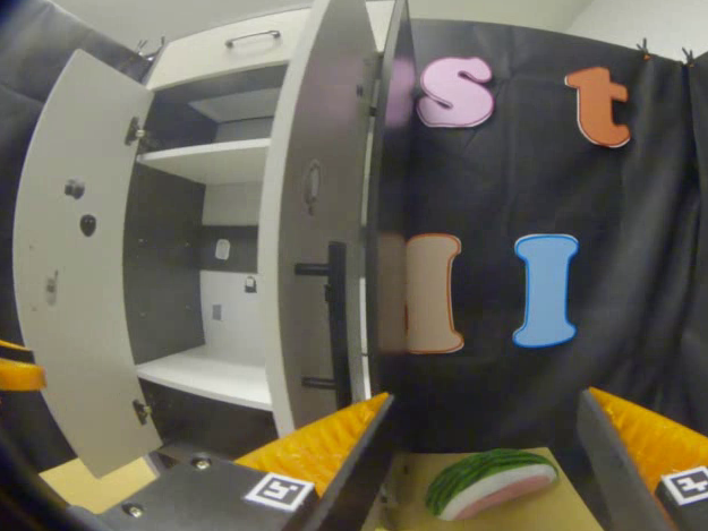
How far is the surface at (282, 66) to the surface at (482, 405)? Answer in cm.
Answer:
95.7 centimeters.
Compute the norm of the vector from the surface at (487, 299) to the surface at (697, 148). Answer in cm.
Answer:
76.5 centimeters.
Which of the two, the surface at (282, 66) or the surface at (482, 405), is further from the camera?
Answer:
The surface at (482, 405).
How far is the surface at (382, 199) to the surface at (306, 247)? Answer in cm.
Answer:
24.1 centimeters.
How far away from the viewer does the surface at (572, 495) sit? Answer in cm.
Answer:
58.5 centimeters.
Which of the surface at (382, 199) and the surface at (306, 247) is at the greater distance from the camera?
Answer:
The surface at (382, 199).
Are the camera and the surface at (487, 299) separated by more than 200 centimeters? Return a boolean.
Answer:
False
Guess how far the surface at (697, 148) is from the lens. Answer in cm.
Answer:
59.5 centimeters.
